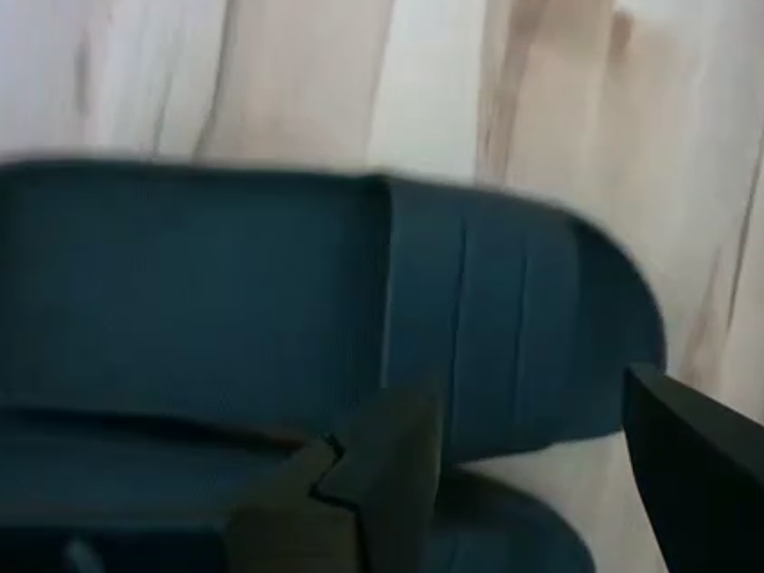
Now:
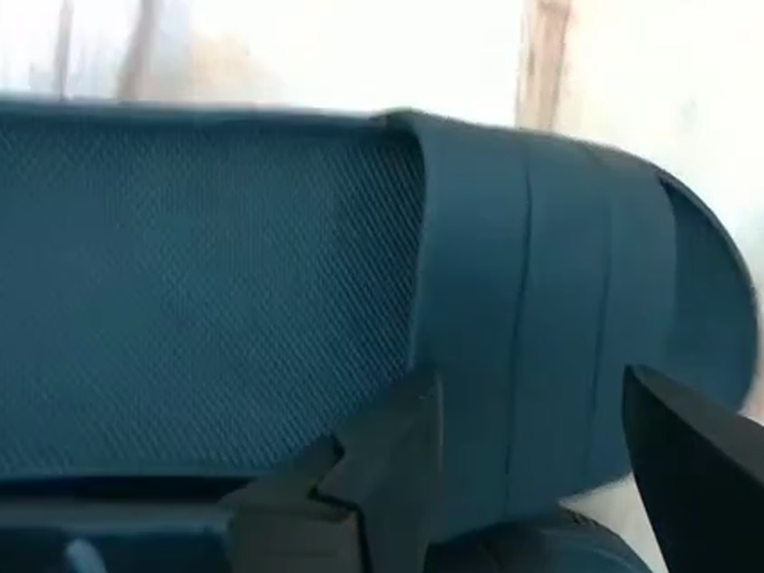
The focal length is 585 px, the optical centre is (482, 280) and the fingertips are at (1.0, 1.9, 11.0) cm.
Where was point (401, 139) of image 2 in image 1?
[380, 192]
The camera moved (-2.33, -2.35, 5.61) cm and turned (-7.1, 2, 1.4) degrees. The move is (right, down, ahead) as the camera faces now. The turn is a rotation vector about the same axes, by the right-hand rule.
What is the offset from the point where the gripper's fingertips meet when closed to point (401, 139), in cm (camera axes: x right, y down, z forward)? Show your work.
Match in image 1: (380, 192)
Lens distortion: small
Without the rotation = (380, 192) rotated by (7.1, -2, -1.4) degrees = (353, 118)
Parallax in x = 353 - 401 = -48 px
Pixels from centre = 353 - 482 = -129 px
Depth = (focal length * move right - pixels from centre * move ahead) / parallax = (585 * (-2.33) - (-129) * 5.61) / (-48) = (-1363.05 - (-723.69)) / (-48) = -639.36 / (-48) = 13.3 cm
Right of the camera = (x - centre x) * depth / focal length = (401 - 482) * 13.3 / 585 = -1.8 cm
Down from the camera = (y - centre y) * depth / focal length = (139 - 280) * 13.3 / 585 = -3.2 cm
From the fingertips = (right, down, depth) - fingertips = (-1.8, -3.2, 13.3) - (1.0, 1.9, 11.0) = (-2.8, -5.1, 2.3) cm
Would closing now pinch that exact spot? no
